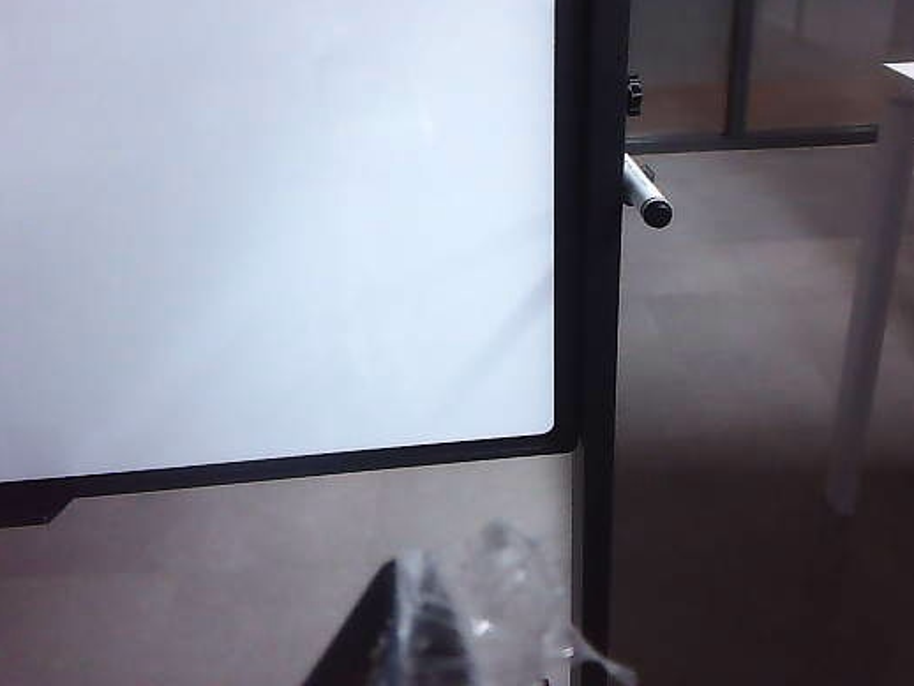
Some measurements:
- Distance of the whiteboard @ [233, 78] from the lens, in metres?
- 0.425 metres
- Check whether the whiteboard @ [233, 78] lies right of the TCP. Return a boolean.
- false
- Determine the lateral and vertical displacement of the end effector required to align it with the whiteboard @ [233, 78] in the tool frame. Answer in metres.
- left: 0.131 metres, down: 0.059 metres
